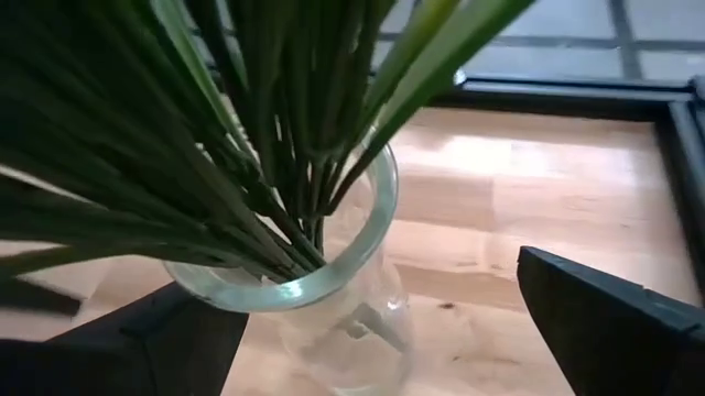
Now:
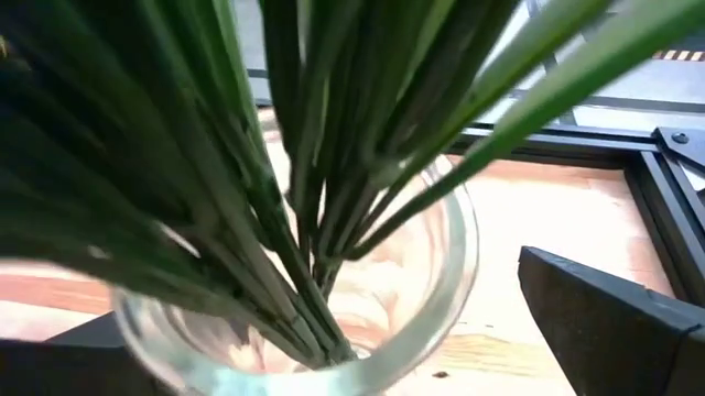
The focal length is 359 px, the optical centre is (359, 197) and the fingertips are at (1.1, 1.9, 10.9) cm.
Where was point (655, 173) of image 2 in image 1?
[681, 124]
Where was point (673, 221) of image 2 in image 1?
[693, 172]
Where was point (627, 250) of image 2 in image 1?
[641, 200]
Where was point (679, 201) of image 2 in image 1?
[701, 152]
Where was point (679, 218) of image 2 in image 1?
[699, 169]
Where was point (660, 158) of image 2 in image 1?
[693, 108]
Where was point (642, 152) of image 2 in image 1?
[671, 103]
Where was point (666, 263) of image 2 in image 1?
[682, 213]
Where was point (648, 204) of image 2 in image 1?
[672, 155]
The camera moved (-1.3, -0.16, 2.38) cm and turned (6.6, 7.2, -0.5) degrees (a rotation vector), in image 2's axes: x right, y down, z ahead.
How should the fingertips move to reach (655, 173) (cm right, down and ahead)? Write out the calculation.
Same point in image 1: (681, 124)
Lens distortion: small
With the camera's turn undone = (681, 124) rotated by (-6.6, -7.2, 0.5) degrees = (604, 173)
Disparity in x = 604 - 655 = -51 px
Pixels from centre = 604 - 359 = 245 px
Depth = (focal length * move right - pixels from centre * move ahead) / disparity = (359 * (-1.3) - 245 * 2.38) / (-51) = (-466.7 - 583.1) / (-51) = -1049.8 / (-51) = 20.6 cm
Right of the camera ≈ 17.3 cm
Down from the camera ≈ -1.4 cm
From the fingertips = (right, down, depth) - fingertips = (17.3, -1.4, 20.6) - (1.1, 1.9, 10.9) = (16.2, -3.3, 9.7) cm
Between the fingers? no
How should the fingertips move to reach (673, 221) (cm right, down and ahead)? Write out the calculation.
Same point in image 1: (693, 172)
Lens distortion: small
With the camera's turn undone = (693, 172) rotated by (-6.6, -7.2, 0.5) degrees = (617, 216)
Disparity in x = 617 - 673 = -56 px
Pixels from centre = 617 - 359 = 258 px
Depth = (focal length * move right - pixels from centre * move ahead) / disparity = (359 * (-1.3) - 258 * 2.38) / (-56) = (-466.7 - 614.04) / (-56) = -1080.74 / (-56) = 19.3 cm
Right of the camera ≈ 17.1 cm
Down from the camera ≈ 1.3 cm
From the fingertips = (right, down, depth) - fingertips = (17.1, 1.3, 19.3) - (1.1, 1.9, 10.9) = (16.0, -0.6, 8.4) cm
Between the fingers? no
